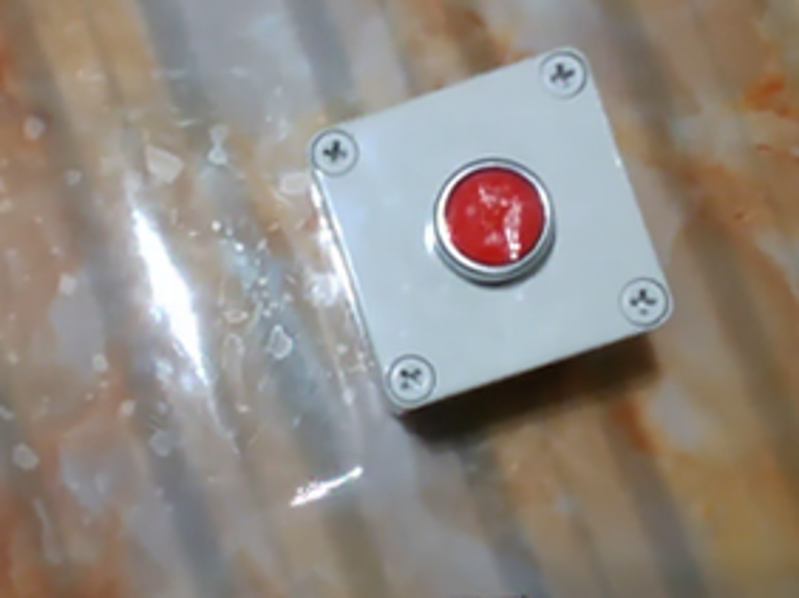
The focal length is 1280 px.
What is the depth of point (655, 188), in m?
0.401
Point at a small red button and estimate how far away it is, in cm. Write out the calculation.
Location: (497, 219)
Endpoints: (444, 201), (544, 234)
Apparent size = √((544 − 444)² + (234 − 201)²) = 105 px
Actual size ≈ 2.5 cm
Distance from the camera = focal length × actual size / apparent size = 1280 × 2.5 / 105 = 30.5 cm
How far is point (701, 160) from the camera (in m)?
0.401
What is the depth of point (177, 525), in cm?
40.2
